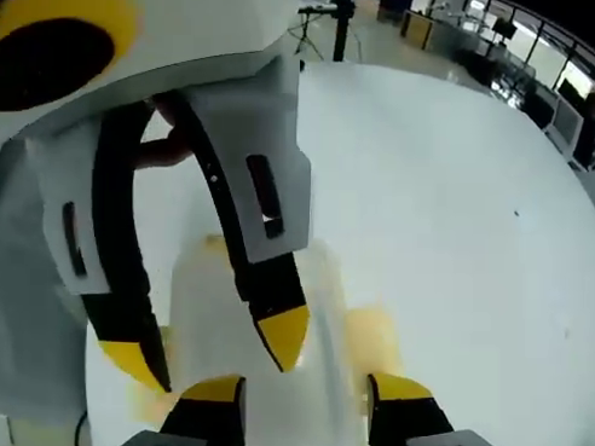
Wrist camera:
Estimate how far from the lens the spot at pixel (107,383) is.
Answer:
15.5 centimeters.
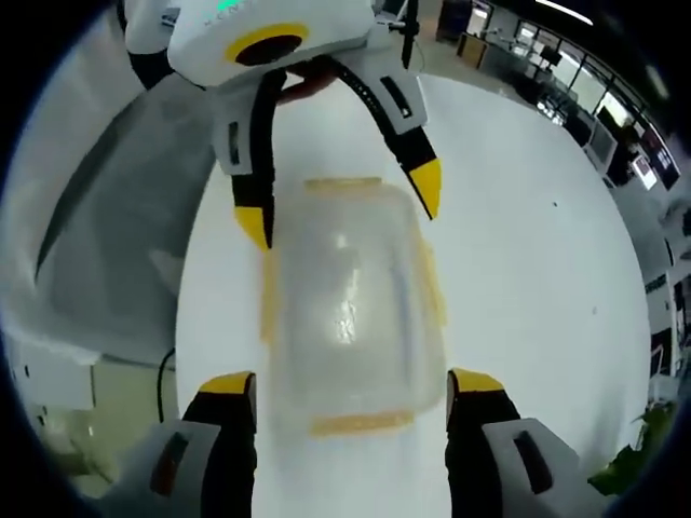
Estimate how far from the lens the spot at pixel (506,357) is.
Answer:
19.3 centimeters.
